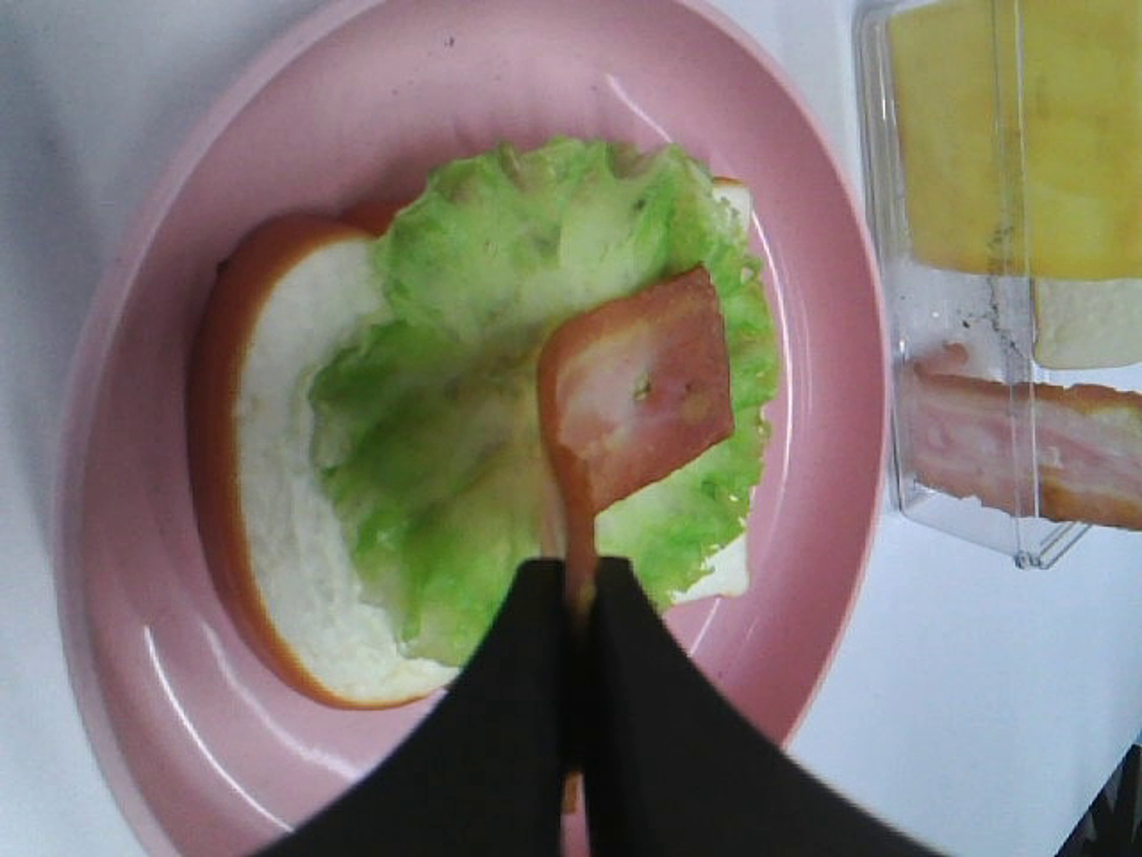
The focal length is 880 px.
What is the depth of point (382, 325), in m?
0.155
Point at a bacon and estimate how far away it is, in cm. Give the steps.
Location: (957, 415)
Edges: (1009, 511), (1038, 382)
Size in pixels = √((1038 - 1009)² + (511 - 382)²) = 132 px
Actual size ≈ 4.3 cm
Depth = focal length · actual size / size in pixels = 880 · 4.3 / 132 = 28.7 cm
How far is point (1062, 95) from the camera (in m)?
0.235
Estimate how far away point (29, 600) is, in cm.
15.0
